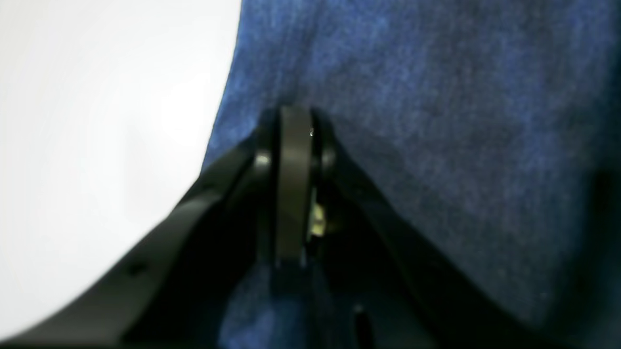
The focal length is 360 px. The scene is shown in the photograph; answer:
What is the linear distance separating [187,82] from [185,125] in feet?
0.044

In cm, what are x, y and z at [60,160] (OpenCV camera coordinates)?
(-8.3, -0.5, 11.4)

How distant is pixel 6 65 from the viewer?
0.117 m

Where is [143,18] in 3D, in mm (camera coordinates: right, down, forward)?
(-53, -49, 107)

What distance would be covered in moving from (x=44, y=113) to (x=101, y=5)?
41mm

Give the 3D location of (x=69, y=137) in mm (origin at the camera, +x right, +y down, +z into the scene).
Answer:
(-79, -12, 113)

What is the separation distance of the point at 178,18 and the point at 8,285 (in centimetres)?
10.8

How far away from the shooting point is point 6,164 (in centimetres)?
11.8

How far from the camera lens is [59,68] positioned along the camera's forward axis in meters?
0.113

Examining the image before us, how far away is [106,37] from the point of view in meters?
0.109

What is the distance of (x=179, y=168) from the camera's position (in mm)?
108

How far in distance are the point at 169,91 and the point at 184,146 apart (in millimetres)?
18

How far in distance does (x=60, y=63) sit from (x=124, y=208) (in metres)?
0.054

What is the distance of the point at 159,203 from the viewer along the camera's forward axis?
109 mm

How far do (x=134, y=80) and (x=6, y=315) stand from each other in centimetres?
9.3

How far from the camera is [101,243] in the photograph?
11.2 cm

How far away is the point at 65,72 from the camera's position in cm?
11.3

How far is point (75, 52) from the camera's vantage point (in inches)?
4.39
